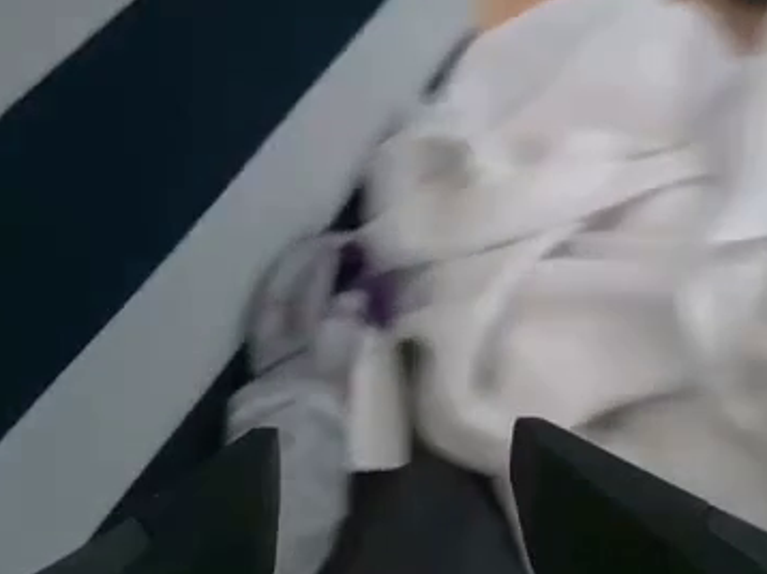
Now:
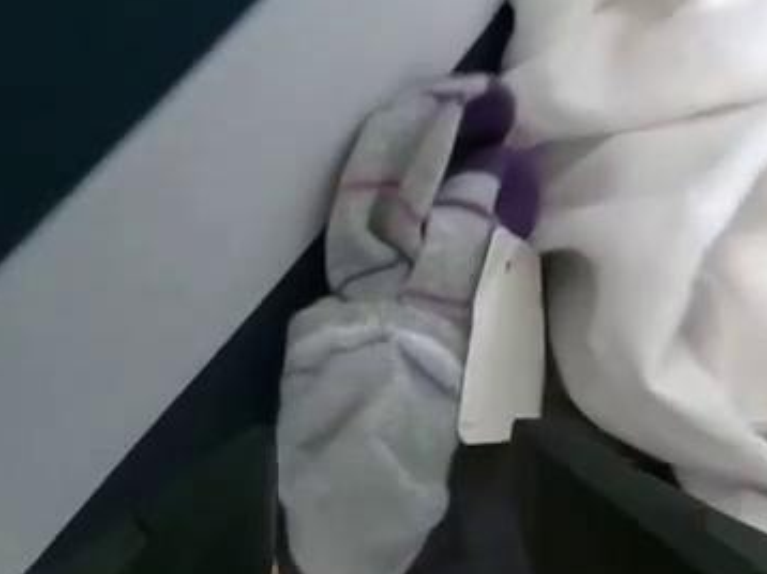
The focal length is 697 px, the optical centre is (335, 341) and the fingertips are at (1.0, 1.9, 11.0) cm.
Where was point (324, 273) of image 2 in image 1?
[250, 366]
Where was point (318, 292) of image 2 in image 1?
[247, 378]
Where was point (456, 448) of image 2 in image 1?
[351, 474]
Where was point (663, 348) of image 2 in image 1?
[466, 394]
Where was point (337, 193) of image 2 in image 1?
[258, 311]
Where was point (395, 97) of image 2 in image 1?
[293, 247]
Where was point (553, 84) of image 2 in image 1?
[394, 233]
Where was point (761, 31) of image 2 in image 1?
[516, 195]
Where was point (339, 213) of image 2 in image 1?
[260, 324]
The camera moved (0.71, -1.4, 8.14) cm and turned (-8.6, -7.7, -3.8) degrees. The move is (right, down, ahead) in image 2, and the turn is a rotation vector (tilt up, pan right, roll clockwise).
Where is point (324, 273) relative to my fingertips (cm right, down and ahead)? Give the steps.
Same point in image 1: (250, 366)
Lens distortion: small
With the camera's turn undone = (250, 366) rotated by (8.6, 7.7, 3.8) degrees = (346, 259)
Disparity in x = 346 - 324 = 22 px
Pixels from centre = 346 - 335 = 11 px
Depth = (focal length · move right - pixels from centre · move ahead) / disparity = (697 · 0.71 - 11 · 8.14) / 22 = (494.87 - 89.54) / 22 = 405.33 / 22 = 18.4 cm
Right of the camera = (x - centre x) · depth / focal length = (324 - 335) · 18.4 / 697 = -0.3 cm
Down from the camera = (y - centre y) · depth / focal length = (273 - 341) · 18.4 / 697 = -1.8 cm
Offset = (right, down, depth) - fingertips = (-0.3, -1.8, 18.4) - (1.0, 1.9, 11.0) = (-1.3, -3.7, 7.4) cm
Between the fingers? no
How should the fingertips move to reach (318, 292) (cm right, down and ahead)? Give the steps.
Same point in image 1: (247, 378)
Lens distortion: small
With the camera's turn undone = (247, 378) rotated by (8.6, 7.7, 3.8) degrees = (342, 270)
Disparity in x = 342 - 318 = 24 px
Pixels from centre = 342 - 335 = 7 px
Depth = (focal length · move right - pixels from centre · move ahead) / disparity = (697 · 0.71 - 7 · 8.14) / 24 = (494.87 - 56.98) / 24 = 437.89 / 24 = 18.2 cm
Right of the camera = (x - centre x) · depth / focal length = (318 - 335) · 18.2 / 697 = -0.4 cm
Down from the camera = (y - centre y) · depth / focal length = (292 - 341) · 18.2 / 697 = -1.3 cm
Offset = (right, down, depth) - fingertips = (-0.4, -1.3, 18.2) - (1.0, 1.9, 11.0) = (-1.4, -3.2, 7.2) cm
Between the fingers? no
